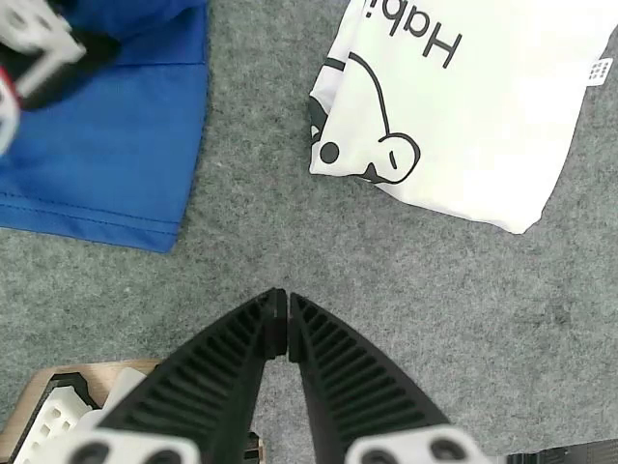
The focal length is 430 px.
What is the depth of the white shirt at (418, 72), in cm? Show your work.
Real size: about 14.0 cm
Edge pixels: (332, 45), (575, 122)
Size in pixels = sqrt((575 - 332)^2 + (122 - 45)^2) = 255 px
Depth = focal length * real size / size in pixels = 430 * 14.0 / 255 = 23.6 cm
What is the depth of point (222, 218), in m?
0.246
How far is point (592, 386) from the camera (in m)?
0.318
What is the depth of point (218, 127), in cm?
23.7
